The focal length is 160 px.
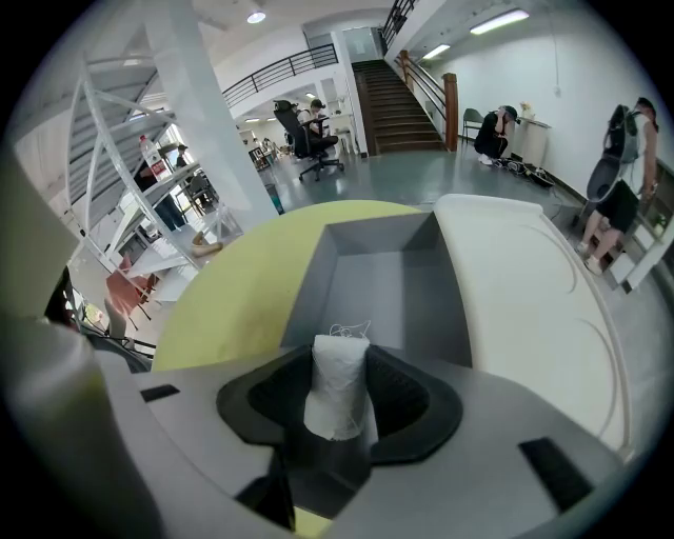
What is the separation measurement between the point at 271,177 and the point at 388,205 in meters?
3.463

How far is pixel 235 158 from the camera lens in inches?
30.95

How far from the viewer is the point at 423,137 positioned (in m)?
2.047

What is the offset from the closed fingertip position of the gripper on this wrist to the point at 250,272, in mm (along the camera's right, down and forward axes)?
(-171, -53, 194)

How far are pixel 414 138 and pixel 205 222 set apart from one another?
10.441 feet

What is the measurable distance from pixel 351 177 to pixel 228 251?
72.61 inches

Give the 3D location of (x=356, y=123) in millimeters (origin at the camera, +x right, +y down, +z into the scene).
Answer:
(297, -2377, 2007)

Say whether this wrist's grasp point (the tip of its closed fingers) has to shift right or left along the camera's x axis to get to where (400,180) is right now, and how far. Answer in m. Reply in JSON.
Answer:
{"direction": "right", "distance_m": 0.660}

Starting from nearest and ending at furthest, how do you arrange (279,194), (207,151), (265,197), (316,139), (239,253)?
1. (239,253)
2. (207,151)
3. (265,197)
4. (316,139)
5. (279,194)

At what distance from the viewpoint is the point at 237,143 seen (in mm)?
783

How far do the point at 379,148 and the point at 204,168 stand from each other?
2496mm

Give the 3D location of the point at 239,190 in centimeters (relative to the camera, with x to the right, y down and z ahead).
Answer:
(-63.2, -53.0, 86.9)

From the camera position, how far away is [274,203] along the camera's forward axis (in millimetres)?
1363

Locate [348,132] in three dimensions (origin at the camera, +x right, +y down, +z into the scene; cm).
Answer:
(20.0, -276.7, 256.2)

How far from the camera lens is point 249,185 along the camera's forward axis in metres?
0.929

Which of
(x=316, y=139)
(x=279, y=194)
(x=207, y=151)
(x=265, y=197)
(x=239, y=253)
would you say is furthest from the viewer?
(x=279, y=194)

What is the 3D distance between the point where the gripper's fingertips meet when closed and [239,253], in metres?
0.347

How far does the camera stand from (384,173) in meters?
1.673

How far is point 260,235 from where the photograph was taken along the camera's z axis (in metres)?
0.376

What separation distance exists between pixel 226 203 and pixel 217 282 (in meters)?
0.964

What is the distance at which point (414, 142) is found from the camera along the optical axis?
6.584 feet

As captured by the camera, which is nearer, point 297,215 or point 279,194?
point 297,215

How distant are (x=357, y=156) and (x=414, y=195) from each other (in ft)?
5.722

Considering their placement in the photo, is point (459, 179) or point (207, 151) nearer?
point (207, 151)

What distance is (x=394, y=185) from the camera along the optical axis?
1.427 m

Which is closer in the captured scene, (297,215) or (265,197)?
(297,215)
